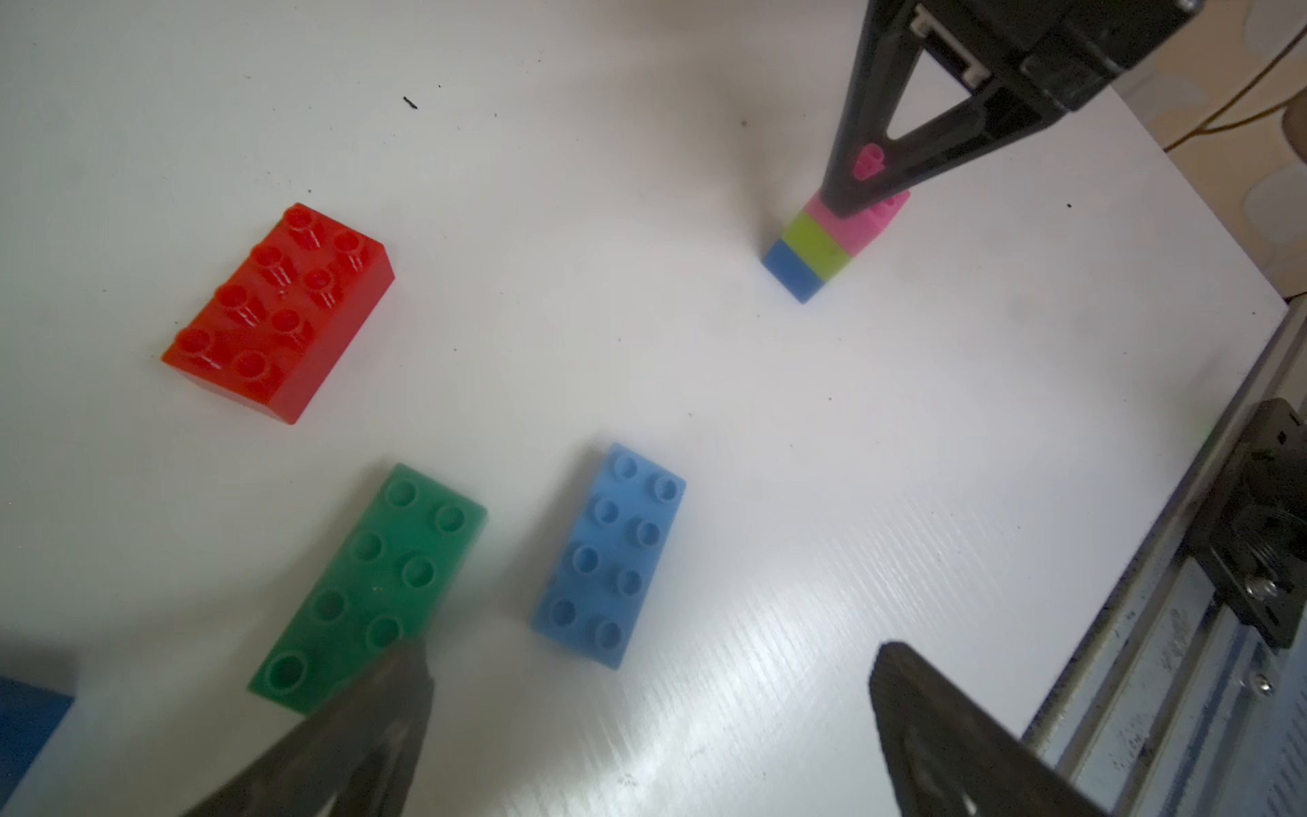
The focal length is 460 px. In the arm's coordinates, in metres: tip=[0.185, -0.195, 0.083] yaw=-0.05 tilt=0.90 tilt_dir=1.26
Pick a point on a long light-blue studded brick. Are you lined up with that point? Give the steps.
Long light-blue studded brick: at (612, 556)
Going straight down, the gripper lands at: (599, 647)
Offset right in the image ≈ 0.004 m
Offset up in the image ≈ 0.025 m
Image right, in the arm's axes = (cos(yaw), sin(yaw)) = (cos(-0.05), sin(-0.05)) = (0.999, -0.050)
Image up, in the arm's axes = (-sin(yaw), cos(yaw)) = (0.050, 0.999)
Move = offset right × image right + offset up × image up = 0.004 × (0.999, -0.050) + 0.025 × (0.050, 0.999) = (0.005, 0.025) m
New position = tip + move = (0.185, -0.195) + (0.005, 0.025) = (0.190, -0.170) m
Length of the move = √(0.005² + 0.025²) = 0.025 m
Lined up (within 0.02 m)? 0.025 ≥ 0.02, so no
